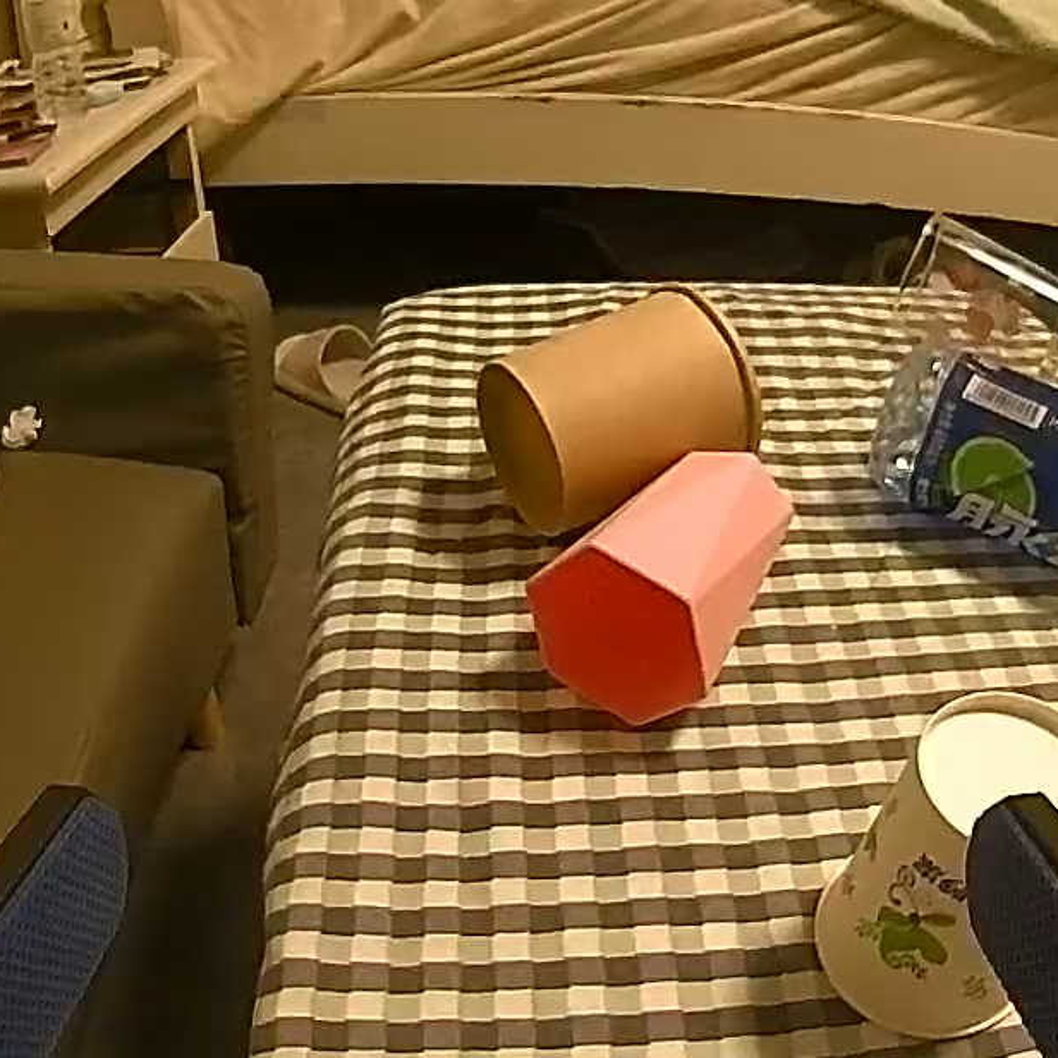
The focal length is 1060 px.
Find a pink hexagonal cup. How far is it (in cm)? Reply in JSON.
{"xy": [644, 610], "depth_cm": 32.6}
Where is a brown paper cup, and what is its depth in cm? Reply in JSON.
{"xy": [596, 407], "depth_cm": 39.1}
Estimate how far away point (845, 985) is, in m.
0.265
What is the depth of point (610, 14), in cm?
134.0
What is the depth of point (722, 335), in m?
0.408
